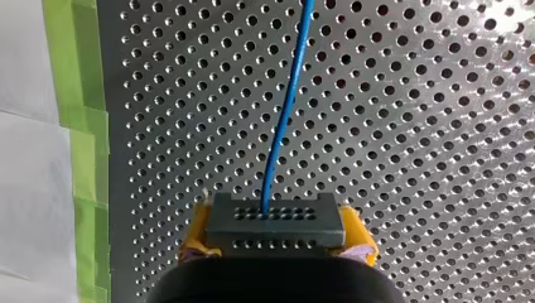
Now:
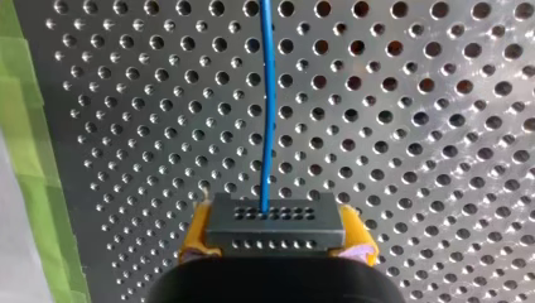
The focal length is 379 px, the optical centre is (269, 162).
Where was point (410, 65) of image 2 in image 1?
[358, 159]
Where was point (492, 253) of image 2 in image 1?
[403, 279]
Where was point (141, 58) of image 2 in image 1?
[187, 134]
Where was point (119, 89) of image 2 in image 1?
[167, 150]
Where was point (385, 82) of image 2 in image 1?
[342, 167]
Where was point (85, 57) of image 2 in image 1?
[147, 128]
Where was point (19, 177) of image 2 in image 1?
[75, 199]
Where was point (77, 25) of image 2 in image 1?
[146, 109]
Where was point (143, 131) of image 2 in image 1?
[178, 178]
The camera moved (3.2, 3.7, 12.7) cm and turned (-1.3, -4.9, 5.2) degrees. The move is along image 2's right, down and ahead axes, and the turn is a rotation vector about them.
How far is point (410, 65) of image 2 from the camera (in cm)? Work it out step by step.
In image 1: (358, 159)
Lens distortion: small
Corrected for the turn = (358, 159) rotated by (1.3, 4.9, -5.2) degrees = (392, 140)
Parallax in y = 140 - 65 = 75 px
Pixels from centre = 140 - 162 = -22 px
Depth = (focal length × move down - pixels from centre × move ahead) / parallax = (379 × 3.7 - (-22) × 12.7) / 75 = (1402.3 - (-279.4)) / 75 = 1681.7 / 75 = 22.4 cm
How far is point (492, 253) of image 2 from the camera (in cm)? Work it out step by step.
In image 1: (403, 279)
Lens distortion: small
Corrected for the turn = (403, 279) rotated by (1.3, 4.9, -5.2) degrees = (450, 259)
Parallax in x = 450 - 492 = -42 px
Pixels from centre = 450 - 269 = 181 px
Depth = (focal length × move right - pixels from centre × move ahead) / parallax = (379 × 3.2 - 181 × 12.7) / (-42) = (1212.8 - 2298.7) / (-42) = -1085.9 / (-42) = 25.9 cm
